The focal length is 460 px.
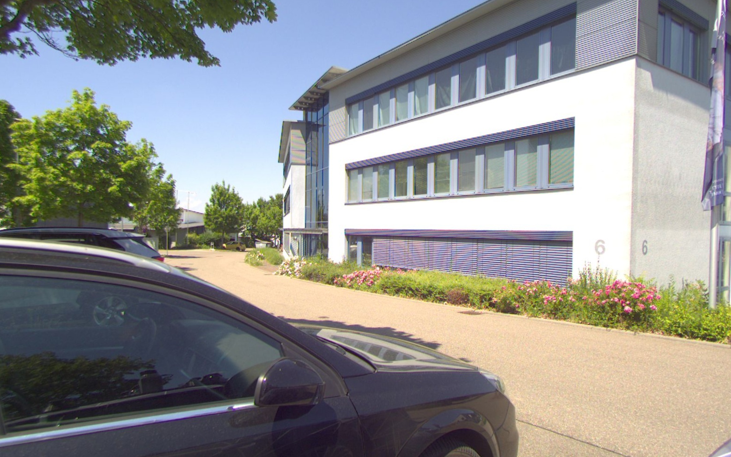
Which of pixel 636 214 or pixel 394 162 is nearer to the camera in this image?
pixel 636 214

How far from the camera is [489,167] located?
666 inches

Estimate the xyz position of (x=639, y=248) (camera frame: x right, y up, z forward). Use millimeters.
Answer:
(7215, -525, 12591)

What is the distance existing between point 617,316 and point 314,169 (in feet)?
85.1

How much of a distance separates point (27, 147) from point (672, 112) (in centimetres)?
2619

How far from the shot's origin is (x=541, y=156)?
14845 mm

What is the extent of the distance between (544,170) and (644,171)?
9.01 feet

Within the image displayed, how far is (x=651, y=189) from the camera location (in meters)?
13.0

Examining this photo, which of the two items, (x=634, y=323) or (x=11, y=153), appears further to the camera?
(x=11, y=153)

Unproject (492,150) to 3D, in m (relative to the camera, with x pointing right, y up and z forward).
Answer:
(4.54, 2.68, 16.83)

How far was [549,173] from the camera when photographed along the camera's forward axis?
14.6 meters

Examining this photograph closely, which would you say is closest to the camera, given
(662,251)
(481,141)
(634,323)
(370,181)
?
(634,323)

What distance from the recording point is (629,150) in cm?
1258

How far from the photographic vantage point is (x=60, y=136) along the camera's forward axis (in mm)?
21117

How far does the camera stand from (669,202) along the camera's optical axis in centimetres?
1359

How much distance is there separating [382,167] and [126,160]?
12.7 metres

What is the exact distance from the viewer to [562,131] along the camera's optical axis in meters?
14.2

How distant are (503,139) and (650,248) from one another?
5.54 meters

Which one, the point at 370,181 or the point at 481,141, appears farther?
the point at 370,181

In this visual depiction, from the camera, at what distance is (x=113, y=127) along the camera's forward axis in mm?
22231

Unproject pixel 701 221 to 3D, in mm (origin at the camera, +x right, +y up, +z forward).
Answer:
(10335, 218, 14815)

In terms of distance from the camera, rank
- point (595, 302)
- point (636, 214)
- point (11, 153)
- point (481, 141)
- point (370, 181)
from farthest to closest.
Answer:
1. point (11, 153)
2. point (370, 181)
3. point (481, 141)
4. point (636, 214)
5. point (595, 302)

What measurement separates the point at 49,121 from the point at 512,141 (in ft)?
65.3
